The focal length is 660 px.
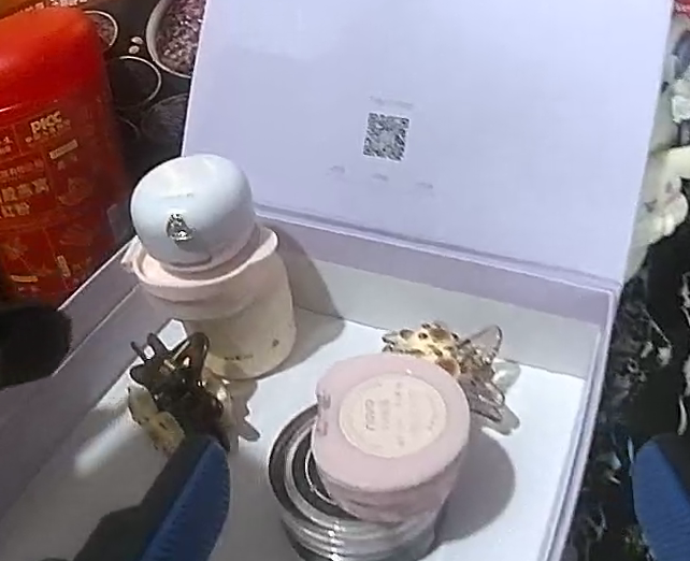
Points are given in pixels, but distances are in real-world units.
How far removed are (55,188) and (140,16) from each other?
10.9 cm

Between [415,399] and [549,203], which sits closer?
[415,399]

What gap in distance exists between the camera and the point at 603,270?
0.257 meters

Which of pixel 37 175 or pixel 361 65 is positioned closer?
pixel 361 65

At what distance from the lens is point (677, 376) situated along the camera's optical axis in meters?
0.290

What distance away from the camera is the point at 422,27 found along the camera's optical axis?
270 millimetres

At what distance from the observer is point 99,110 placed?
325 millimetres

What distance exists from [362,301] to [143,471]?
0.132 m

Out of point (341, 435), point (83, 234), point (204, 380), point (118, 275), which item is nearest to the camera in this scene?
point (341, 435)

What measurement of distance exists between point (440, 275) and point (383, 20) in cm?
11.7

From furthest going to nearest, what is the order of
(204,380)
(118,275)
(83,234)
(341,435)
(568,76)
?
1. (83,234)
2. (118,275)
3. (204,380)
4. (568,76)
5. (341,435)

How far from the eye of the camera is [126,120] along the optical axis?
380 millimetres

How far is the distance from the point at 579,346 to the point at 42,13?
331mm

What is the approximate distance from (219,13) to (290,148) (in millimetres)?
83

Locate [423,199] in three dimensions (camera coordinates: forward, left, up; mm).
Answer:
(283, -34, 35)

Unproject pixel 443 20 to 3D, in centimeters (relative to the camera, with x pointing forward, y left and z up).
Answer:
(26.6, -4.0, 11.2)

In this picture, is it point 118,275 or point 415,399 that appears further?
point 118,275

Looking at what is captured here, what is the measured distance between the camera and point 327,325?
13.17 inches

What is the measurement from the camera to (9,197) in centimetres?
31.0

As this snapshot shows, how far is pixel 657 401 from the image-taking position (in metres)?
0.281

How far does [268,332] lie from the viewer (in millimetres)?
295

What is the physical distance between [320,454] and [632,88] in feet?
0.602

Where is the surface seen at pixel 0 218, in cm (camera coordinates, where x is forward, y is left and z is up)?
(31.7, 18.5, 3.1)
